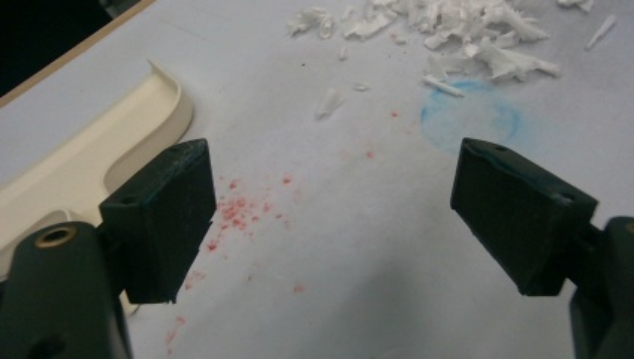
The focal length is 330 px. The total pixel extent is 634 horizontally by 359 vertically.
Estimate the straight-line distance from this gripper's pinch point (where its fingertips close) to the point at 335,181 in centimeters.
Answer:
5.8

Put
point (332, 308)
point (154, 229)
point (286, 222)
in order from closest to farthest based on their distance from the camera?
1. point (154, 229)
2. point (332, 308)
3. point (286, 222)

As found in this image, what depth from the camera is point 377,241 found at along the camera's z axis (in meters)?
0.141

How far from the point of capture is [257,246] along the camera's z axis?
157mm

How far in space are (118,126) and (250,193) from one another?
0.145m

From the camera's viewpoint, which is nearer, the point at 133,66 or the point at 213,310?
the point at 213,310

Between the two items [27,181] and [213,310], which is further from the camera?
[27,181]

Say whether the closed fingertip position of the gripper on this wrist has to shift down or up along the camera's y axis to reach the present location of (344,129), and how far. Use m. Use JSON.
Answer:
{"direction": "up", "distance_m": 0.024}

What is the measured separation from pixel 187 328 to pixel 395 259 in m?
0.096

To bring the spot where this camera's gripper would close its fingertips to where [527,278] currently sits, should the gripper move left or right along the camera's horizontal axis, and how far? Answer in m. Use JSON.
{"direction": "right", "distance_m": 0.043}

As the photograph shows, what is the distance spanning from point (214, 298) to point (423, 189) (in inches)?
4.25

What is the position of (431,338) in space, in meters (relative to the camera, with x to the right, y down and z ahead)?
(0.041, 0.057, 0.116)

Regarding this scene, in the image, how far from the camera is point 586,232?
0.064 m

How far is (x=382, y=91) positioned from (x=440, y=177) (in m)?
0.068

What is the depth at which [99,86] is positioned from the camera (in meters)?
0.300

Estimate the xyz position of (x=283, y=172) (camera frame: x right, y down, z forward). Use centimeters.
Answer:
(-1.9, -0.4, 17.8)

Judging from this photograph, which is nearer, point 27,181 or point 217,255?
point 217,255

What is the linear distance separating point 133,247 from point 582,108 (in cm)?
18.7

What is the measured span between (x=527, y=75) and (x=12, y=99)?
491 millimetres

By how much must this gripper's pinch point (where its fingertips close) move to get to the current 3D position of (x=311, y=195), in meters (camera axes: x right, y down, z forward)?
(-0.007, 0.012, 0.057)

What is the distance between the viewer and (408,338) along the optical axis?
0.386 feet

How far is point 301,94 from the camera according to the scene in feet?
0.688

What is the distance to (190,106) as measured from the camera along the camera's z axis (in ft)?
0.742

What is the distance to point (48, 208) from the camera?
21.6 cm

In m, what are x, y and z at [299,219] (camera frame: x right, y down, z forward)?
(-0.009, 0.019, 0.159)

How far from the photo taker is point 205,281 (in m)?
0.154

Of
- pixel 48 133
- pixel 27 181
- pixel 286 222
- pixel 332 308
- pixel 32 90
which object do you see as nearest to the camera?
pixel 332 308
